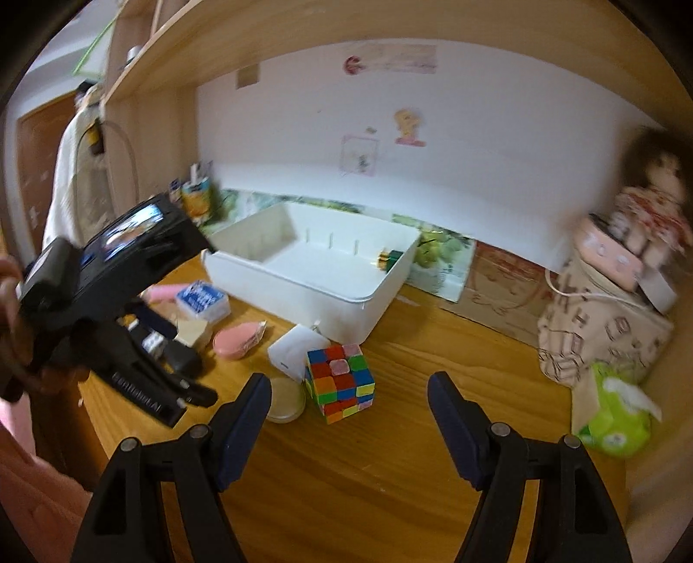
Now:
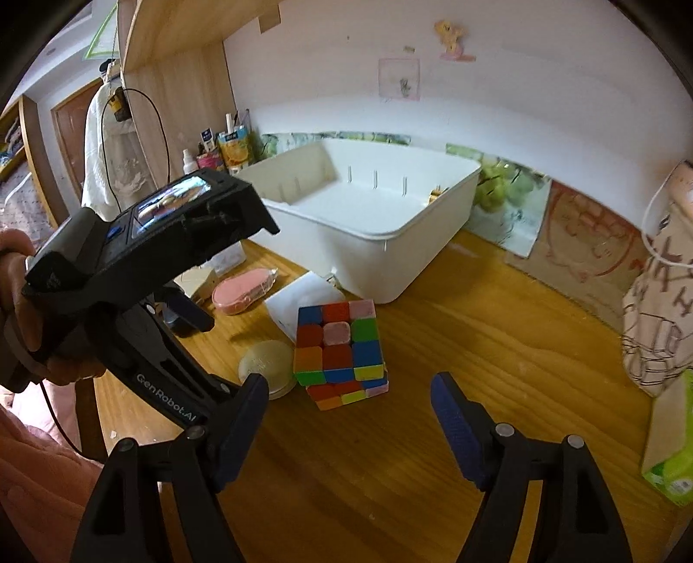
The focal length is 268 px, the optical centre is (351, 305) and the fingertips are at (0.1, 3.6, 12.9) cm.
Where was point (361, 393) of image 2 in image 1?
[355, 407]
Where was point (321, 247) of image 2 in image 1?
[302, 304]
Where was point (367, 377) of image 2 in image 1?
[363, 393]
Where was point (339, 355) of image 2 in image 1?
[345, 380]
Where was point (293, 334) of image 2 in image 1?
[297, 373]
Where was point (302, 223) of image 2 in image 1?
[282, 283]
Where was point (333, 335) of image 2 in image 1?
[337, 368]
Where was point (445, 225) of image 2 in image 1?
[396, 283]
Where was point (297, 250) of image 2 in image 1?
[278, 304]
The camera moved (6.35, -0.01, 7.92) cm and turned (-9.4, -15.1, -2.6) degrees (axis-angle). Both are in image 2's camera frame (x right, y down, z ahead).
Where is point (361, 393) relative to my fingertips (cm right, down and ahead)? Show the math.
Same point in image 1: (355, 407)
Lens distortion: small
With the camera's turn undone = (355, 407) rotated by (9.4, 15.1, 2.6) degrees = (422, 363)
Disparity in x = 422 - 361 = 61 px
Pixels from centre = 422 - 351 = 71 px
Depth = (focal length * move right - pixels from centre * move ahead) / disparity = (268 * 6.35 - 71 * 7.92) / 61 = (1701.8 - 562.32) / 61 = 1139.48 / 61 = 18.7 cm
Right of the camera ~ 0.7 cm
Down from the camera ~ 6.4 cm
Offset = (right, down, depth) - fingertips = (0.7, 6.4, 18.7) - (0.1, 3.6, 12.9) = (0.6, 2.8, 5.8) cm
Between the fingers? no
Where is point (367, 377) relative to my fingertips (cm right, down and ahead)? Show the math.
Same point in image 1: (363, 393)
Lens distortion: small
With the camera's turn undone = (363, 393) rotated by (9.4, 15.1, 2.6) degrees = (431, 351)
Disparity in x = 431 - 367 = 64 px
Pixels from centre = 431 - 351 = 80 px
Depth = (focal length * move right - pixels from centre * move ahead) / disparity = (268 * 6.35 - 80 * 7.92) / 64 = (1701.8 - 633.6) / 64 = 1068.2 / 64 = 16.7 cm
Right of the camera = (x - centre x) * depth / focal length = (367 - 351) * 16.7 / 268 = 1.0 cm
Down from the camera = (y - centre y) * depth / focal length = (377 - 305) * 16.7 / 268 = 4.5 cm
Offset = (right, down, depth) - fingertips = (1.0, 4.5, 16.7) - (0.1, 3.6, 12.9) = (0.9, 0.9, 3.8) cm
Between the fingers? no
